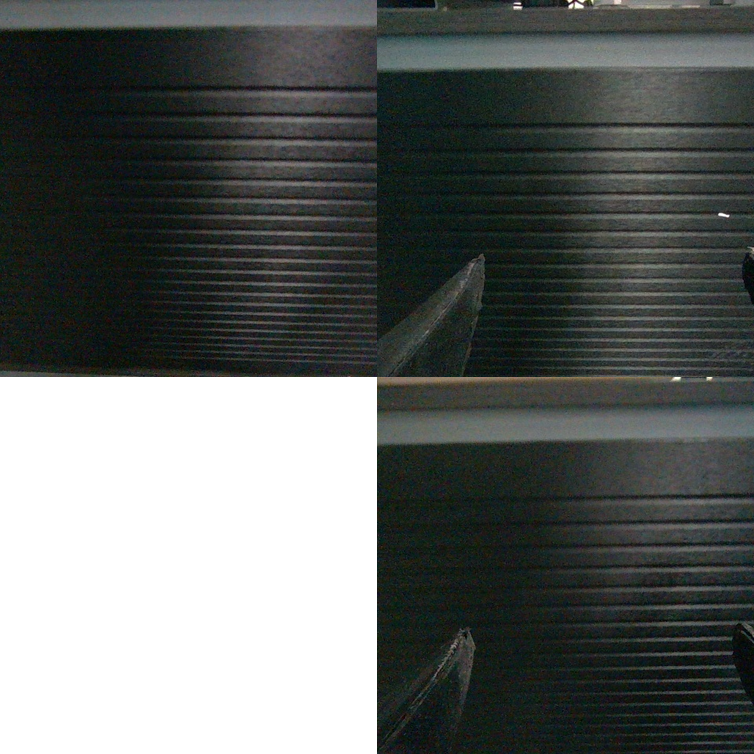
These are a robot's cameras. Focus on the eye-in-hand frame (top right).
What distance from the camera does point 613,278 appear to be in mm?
350

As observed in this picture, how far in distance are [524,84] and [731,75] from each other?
0.533 ft

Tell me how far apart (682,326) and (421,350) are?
0.391m

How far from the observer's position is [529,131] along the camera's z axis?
0.275m

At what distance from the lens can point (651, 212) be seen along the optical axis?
11.98 inches

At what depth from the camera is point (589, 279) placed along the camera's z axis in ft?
1.155

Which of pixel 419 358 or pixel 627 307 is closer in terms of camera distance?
pixel 419 358

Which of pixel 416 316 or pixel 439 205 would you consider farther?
pixel 439 205

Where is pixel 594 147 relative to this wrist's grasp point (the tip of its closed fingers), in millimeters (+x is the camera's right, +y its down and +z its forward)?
(11, -61, 178)

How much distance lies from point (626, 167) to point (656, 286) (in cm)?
15.5

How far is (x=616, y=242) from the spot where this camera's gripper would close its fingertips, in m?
0.230

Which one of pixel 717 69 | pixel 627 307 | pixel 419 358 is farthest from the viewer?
pixel 627 307

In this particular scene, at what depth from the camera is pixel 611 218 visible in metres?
0.311

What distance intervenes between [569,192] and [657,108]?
11.0cm

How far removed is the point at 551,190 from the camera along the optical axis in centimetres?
30.1

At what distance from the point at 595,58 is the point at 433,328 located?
22.8cm

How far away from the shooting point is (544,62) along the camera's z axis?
25.0 cm

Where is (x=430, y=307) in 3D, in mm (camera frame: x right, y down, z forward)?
(-33, 29, 77)

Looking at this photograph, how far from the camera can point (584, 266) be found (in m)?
0.340

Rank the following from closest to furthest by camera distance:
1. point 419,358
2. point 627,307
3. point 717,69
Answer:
point 419,358 < point 717,69 < point 627,307

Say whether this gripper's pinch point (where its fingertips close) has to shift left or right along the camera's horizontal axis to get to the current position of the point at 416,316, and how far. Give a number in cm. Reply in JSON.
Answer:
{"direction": "left", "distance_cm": 4.9}

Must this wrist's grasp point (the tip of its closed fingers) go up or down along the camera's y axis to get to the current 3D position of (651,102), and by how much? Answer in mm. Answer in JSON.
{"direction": "up", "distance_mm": 95}

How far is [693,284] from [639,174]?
15.6 cm

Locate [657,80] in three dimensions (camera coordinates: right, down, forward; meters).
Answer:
(0.072, -0.085, 0.246)

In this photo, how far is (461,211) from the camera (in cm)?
31.6

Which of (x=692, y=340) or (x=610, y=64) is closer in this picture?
(x=610, y=64)

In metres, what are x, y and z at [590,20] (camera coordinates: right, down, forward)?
(0.019, -0.128, 0.240)
